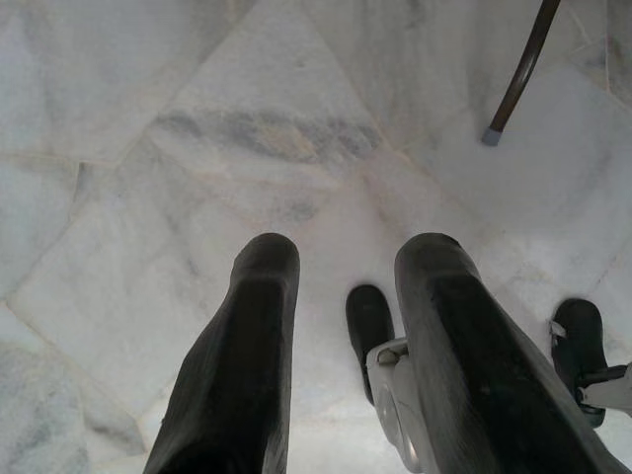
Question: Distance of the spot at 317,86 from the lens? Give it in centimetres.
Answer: 63.6 cm

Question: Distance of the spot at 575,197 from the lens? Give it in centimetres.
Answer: 60.9 cm

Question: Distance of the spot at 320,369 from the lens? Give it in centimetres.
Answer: 62.5 cm

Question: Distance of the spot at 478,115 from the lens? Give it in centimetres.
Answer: 61.9 cm

